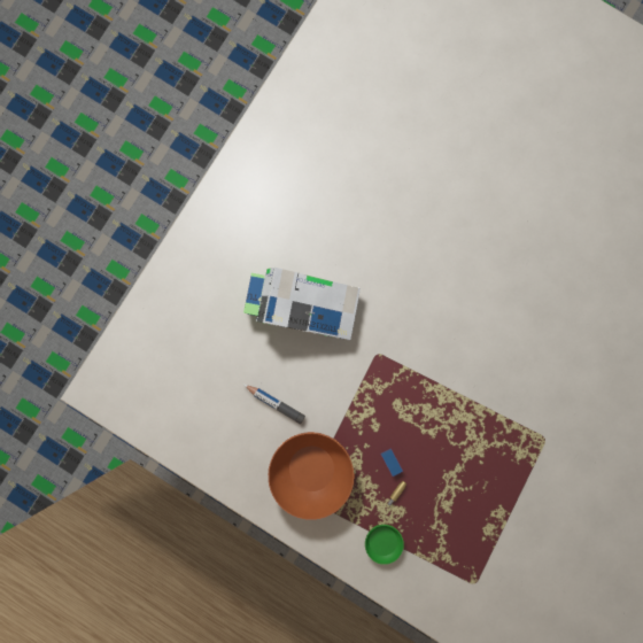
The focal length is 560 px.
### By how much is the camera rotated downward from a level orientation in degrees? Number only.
87

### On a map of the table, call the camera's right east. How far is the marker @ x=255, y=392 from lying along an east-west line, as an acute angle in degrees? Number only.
31

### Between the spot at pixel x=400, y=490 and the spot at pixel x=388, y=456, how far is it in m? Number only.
0.056

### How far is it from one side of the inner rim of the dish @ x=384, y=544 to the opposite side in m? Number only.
0.056

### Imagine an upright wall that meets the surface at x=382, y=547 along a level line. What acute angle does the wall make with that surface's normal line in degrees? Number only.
0

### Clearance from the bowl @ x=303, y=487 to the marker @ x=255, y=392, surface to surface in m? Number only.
0.020

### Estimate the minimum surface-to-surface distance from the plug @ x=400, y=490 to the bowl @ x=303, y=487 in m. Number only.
0.073

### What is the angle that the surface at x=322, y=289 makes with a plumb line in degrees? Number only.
66

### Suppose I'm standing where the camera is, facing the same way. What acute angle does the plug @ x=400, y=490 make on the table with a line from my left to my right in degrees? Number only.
54

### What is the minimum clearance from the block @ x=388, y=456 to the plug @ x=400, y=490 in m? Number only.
0.016

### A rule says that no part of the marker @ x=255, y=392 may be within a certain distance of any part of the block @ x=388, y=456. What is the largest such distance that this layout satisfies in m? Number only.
0.131

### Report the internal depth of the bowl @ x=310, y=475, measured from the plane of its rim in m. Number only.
0.047

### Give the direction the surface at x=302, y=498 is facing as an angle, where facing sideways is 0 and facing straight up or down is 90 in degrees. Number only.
45

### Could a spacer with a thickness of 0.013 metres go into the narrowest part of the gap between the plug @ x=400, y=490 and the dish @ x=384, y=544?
Yes

